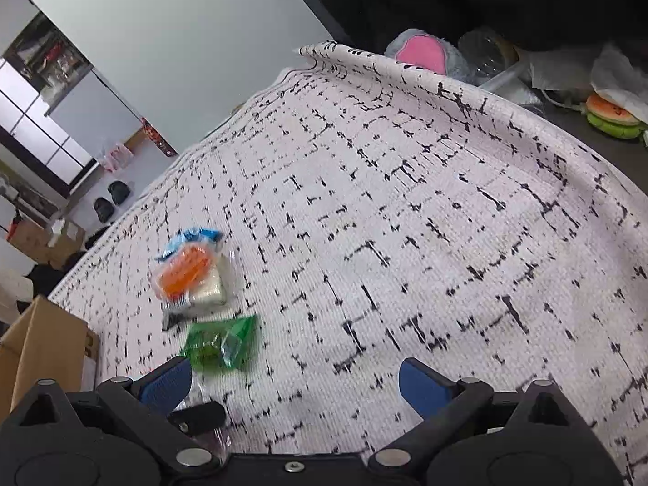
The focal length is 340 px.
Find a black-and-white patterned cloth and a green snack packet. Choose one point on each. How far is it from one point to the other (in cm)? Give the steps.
Black-and-white patterned cloth: at (394, 211), depth ≈ 22.6 cm
Green snack packet: at (215, 344), depth ≈ 22.5 cm
Offset across the image ≈ 15.4 cm
Depth offset = 22.6 - 22.5 = 0.1 cm
Straight-line distance = √(offset across the image² + depth offset²) = √(15.4² + 0.1²) = 15.4 cm
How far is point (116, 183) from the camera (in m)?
1.815
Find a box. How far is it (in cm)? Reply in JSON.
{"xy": [43, 344], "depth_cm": 28.9}
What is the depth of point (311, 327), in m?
0.220
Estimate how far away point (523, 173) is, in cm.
16.8
